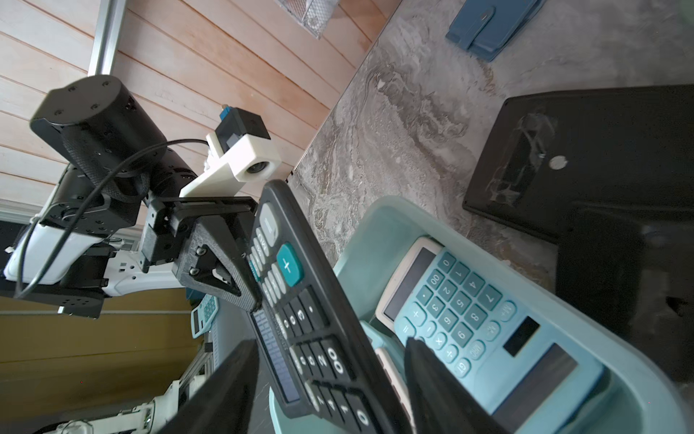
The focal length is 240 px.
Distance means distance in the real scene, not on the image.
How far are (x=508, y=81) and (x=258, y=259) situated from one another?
37.8cm

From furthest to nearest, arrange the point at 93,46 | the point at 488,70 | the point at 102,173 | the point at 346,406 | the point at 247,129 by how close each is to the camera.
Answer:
the point at 93,46 > the point at 488,70 > the point at 102,173 > the point at 247,129 > the point at 346,406

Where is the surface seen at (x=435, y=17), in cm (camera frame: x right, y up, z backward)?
(18.4, 32.8, -43.4)

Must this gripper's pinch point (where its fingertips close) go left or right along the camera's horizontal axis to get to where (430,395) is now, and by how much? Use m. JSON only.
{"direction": "right", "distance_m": 0.029}

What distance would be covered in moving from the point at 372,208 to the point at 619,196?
19.8cm

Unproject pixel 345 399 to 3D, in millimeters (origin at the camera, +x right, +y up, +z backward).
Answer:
(5, -74, -103)

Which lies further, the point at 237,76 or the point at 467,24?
the point at 237,76

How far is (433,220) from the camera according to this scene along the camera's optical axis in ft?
0.66

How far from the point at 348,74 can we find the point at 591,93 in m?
0.51

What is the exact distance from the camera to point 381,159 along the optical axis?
459 millimetres

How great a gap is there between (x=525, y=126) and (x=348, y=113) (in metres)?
0.38

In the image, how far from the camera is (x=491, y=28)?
13.25 inches

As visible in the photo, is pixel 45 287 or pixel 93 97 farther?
pixel 45 287

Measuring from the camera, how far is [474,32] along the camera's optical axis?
35.4 cm

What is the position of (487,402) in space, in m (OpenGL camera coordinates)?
(0.132, -0.151, -0.208)

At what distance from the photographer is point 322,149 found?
2.022 ft

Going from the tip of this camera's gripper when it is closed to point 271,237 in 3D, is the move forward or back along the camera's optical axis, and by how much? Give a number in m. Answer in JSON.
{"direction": "forward", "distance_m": 0.027}

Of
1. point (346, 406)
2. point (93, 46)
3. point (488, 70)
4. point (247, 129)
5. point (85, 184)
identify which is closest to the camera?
point (346, 406)

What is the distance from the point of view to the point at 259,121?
0.18 metres

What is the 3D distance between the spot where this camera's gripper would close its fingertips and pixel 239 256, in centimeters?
11.7

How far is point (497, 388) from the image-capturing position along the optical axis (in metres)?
0.20

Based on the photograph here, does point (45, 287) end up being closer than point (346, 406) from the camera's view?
No

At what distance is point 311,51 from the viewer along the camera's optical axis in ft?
1.88

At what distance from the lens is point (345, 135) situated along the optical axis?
1.823 ft

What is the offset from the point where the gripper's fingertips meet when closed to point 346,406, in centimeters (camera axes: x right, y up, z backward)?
(0.5, -2.6, -0.9)

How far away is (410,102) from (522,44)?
6.40 inches

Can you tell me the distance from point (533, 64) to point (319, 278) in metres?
0.38
